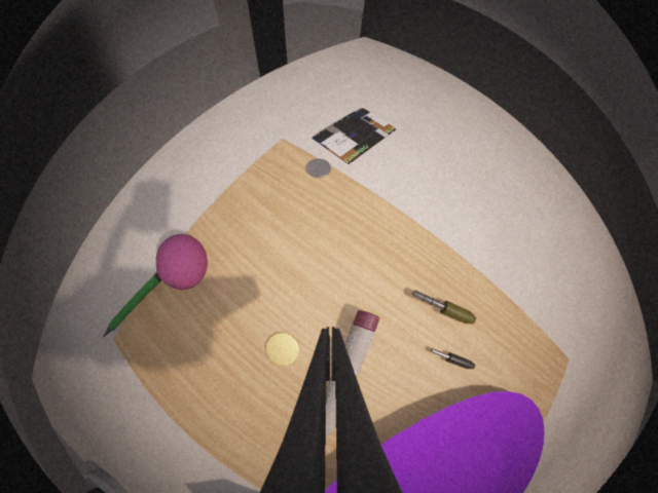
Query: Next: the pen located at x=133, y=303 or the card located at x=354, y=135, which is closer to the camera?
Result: pen
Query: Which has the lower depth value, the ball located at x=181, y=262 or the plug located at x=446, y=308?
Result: ball
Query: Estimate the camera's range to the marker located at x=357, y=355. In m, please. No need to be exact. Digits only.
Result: 0.14
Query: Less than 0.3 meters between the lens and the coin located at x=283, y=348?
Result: Yep.
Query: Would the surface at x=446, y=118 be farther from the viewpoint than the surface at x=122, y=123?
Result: Nope.
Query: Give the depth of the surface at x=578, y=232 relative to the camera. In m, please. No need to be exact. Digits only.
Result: 0.21
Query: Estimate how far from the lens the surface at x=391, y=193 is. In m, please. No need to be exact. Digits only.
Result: 0.20
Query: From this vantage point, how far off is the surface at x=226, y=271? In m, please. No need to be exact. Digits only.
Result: 0.17
